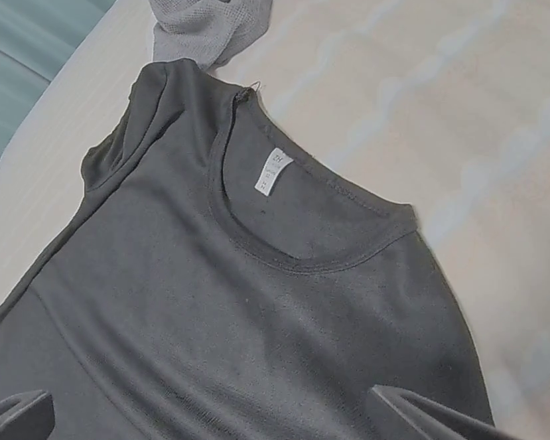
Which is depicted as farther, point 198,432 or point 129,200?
point 129,200

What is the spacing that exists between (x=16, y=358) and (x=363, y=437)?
17.58 inches

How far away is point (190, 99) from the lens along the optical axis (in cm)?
31.3

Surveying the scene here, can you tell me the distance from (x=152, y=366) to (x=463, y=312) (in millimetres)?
197

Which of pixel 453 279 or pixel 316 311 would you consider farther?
pixel 316 311

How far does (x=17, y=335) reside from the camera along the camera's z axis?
1.238ft

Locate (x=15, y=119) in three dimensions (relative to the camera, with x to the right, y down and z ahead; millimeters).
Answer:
(-1311, -538, 1407)

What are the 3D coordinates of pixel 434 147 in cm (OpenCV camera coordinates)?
(8.8, -3.9, 18.3)

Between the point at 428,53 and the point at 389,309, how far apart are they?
0.162 meters

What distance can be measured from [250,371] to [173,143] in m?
0.227

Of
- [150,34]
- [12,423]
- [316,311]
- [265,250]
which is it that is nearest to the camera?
[12,423]

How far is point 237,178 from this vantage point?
25.4cm

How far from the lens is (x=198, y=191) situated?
267 millimetres

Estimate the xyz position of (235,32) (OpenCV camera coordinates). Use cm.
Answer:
(-3.3, -18.4, 31.1)

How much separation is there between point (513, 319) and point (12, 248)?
733mm

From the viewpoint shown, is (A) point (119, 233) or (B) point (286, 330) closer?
(B) point (286, 330)

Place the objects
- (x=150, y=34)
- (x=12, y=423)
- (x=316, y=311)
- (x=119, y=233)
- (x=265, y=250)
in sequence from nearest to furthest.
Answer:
1. (x=12, y=423)
2. (x=316, y=311)
3. (x=265, y=250)
4. (x=119, y=233)
5. (x=150, y=34)

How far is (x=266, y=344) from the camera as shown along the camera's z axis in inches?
7.30

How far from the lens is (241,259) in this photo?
21.8cm

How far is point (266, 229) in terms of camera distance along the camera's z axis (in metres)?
0.221

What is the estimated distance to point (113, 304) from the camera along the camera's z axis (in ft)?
0.907

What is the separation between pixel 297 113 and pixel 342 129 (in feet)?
0.143

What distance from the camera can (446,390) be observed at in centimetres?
13.3
